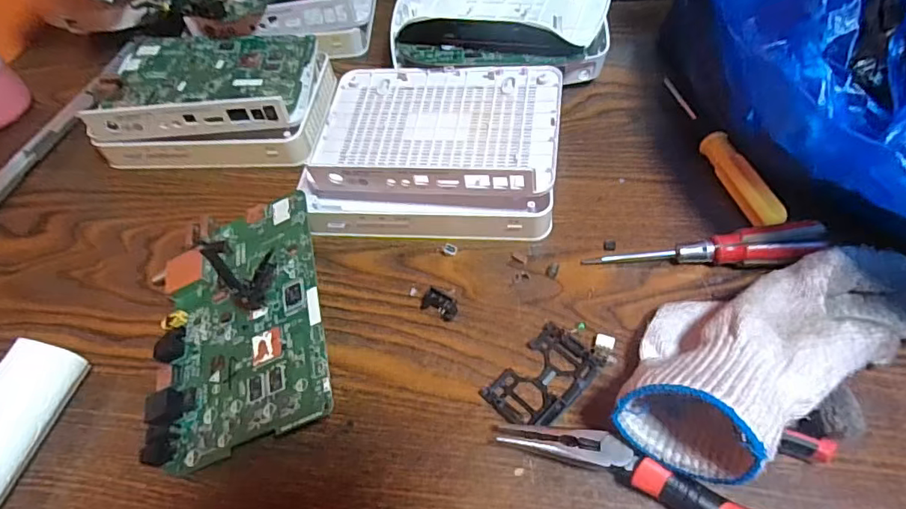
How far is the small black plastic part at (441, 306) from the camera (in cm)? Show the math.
Edge pixels: (422, 295), (457, 313)
Real size ≈ 2.5 cm
Size in pixels = sqrt((457 - 422)^2 + (313 - 295)^2) = 39 px
Focal length ≈ 510 px
Depth = focal length * real size / size in pixels = 510 * 2.5 / 39 = 32.7 cm
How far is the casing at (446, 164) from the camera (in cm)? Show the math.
Edge pixels: (302, 171), (557, 169)
Real size ≈ 18.8 cm
Size in pixels = sqrt((557 - 302)^2 + (171 - 169)^2) = 255 px
Depth = focal length * real size / size in pixels = 510 * 18.8 / 255 = 37.6 cm
